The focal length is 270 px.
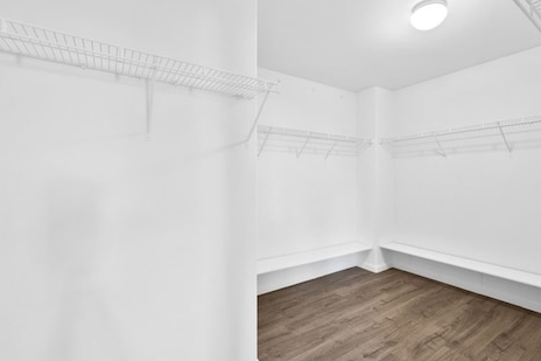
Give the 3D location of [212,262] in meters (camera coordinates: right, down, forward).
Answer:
(-0.30, 0.45, 1.57)

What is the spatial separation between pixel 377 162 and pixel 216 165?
7.71 ft

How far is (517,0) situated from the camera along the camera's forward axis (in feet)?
2.54

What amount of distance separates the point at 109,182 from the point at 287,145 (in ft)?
6.50

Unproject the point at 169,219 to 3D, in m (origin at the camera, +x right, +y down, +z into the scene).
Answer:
(-0.49, 0.19, 1.46)

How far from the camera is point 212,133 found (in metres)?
1.57

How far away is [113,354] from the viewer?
135cm

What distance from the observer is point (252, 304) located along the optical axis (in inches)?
66.3

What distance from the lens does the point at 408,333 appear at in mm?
1955

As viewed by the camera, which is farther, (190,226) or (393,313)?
(393,313)

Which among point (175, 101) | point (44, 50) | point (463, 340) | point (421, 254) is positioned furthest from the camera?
point (421, 254)

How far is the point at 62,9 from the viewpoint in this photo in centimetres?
125

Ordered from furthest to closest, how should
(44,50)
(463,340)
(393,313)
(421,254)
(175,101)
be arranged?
1. (421,254)
2. (393,313)
3. (463,340)
4. (175,101)
5. (44,50)

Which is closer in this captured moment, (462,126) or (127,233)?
(127,233)

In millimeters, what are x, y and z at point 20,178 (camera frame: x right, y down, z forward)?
(-958, -12, 1196)

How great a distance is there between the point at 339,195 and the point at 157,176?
2.48 meters

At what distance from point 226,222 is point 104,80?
0.90 metres

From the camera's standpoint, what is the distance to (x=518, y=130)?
2.21 metres

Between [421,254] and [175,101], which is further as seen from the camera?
[421,254]

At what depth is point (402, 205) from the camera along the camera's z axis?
3301 millimetres

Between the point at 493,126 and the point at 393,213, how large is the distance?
159 cm

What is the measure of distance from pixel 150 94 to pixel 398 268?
3343 millimetres

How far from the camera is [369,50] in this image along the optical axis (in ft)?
7.87
